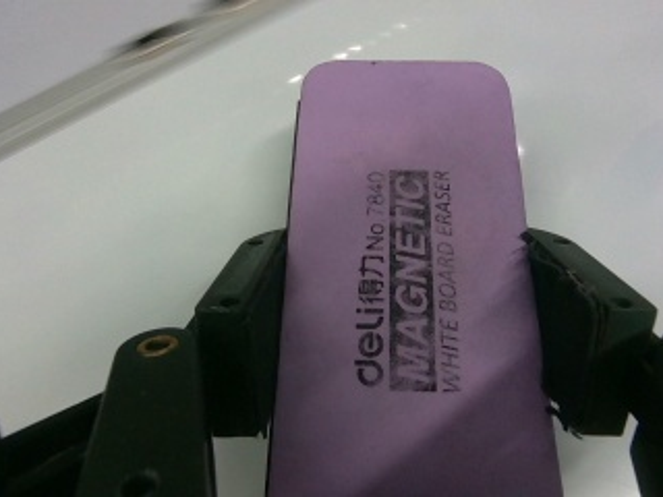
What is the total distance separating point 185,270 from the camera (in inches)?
5.00

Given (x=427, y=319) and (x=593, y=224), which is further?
(x=593, y=224)

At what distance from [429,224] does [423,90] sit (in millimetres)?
32

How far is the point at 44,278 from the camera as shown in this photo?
13.1 centimetres

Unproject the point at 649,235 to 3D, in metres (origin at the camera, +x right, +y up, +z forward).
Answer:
(0.087, 0.004, 0.116)

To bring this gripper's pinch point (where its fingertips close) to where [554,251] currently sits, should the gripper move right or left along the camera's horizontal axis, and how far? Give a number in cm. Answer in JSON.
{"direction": "right", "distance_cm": 2.3}

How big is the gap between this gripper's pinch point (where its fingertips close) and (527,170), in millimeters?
52

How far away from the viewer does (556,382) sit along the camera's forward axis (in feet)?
0.240

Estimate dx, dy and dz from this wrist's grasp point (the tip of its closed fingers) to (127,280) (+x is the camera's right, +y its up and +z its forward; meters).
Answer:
(-0.074, -0.002, 0.016)

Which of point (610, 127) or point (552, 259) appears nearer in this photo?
point (552, 259)

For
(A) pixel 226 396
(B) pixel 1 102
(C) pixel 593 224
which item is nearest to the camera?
(A) pixel 226 396

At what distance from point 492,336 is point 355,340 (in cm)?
2.4

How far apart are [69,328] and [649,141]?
173 millimetres

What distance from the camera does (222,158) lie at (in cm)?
14.0

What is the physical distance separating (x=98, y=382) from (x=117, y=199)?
0.053m

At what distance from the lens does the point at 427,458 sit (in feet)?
0.236

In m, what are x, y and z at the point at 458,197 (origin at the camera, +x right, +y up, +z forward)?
(0.025, 0.010, 0.087)

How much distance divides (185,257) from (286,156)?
4.2 centimetres

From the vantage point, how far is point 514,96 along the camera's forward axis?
137 mm

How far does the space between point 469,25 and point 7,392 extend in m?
0.175

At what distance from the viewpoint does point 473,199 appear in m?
0.087

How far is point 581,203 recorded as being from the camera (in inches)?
4.79

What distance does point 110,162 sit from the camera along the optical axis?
0.144m

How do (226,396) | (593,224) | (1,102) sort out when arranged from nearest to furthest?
(226,396), (593,224), (1,102)

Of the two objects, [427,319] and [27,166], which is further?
[27,166]

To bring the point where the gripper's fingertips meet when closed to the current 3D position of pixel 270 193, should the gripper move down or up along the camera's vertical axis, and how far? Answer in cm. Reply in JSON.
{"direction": "up", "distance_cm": 2.3}

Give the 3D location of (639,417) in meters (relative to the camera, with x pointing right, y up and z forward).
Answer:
(0.046, -0.025, 0.064)
